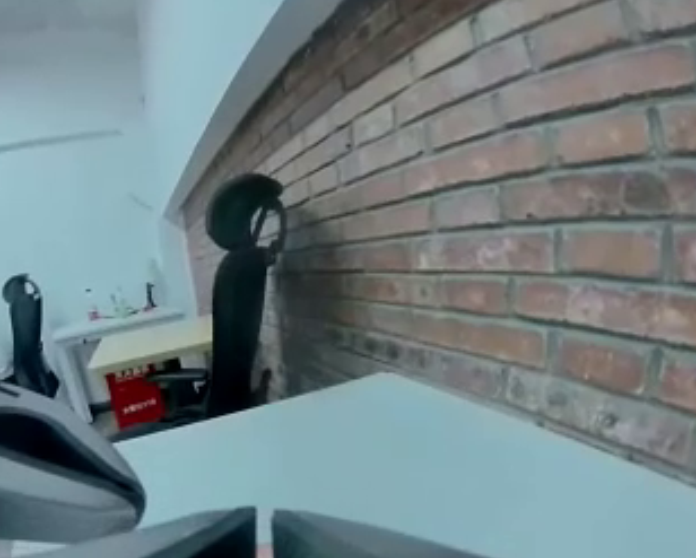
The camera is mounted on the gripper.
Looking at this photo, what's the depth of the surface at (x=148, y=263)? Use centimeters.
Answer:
That's 212.3 centimeters.
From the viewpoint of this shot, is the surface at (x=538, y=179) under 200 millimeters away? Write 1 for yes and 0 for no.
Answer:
0
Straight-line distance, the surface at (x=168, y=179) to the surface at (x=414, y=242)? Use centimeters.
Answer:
I get 160.7 centimeters.
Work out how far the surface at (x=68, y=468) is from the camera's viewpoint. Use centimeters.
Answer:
Its depth is about 10.1 centimeters.
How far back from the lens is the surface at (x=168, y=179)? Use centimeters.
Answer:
168.1 centimeters, roughly.
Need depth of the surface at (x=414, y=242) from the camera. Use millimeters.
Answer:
The surface at (x=414, y=242) sits about 575 millimeters away.
